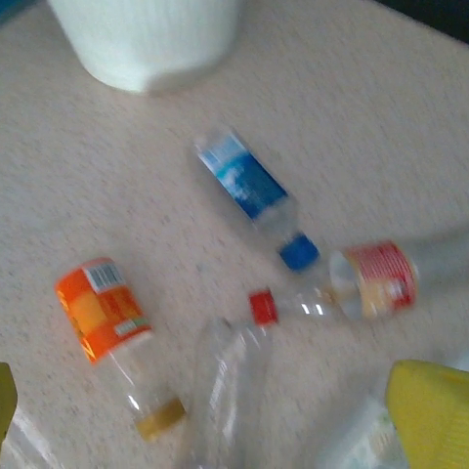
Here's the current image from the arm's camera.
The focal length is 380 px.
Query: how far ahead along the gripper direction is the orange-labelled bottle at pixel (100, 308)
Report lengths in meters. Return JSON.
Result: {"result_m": 0.184}
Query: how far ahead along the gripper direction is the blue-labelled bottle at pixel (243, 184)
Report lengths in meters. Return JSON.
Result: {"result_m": 0.266}
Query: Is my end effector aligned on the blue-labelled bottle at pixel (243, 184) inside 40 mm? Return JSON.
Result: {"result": false}
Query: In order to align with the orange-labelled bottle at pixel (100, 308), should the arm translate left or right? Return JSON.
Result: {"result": "left"}
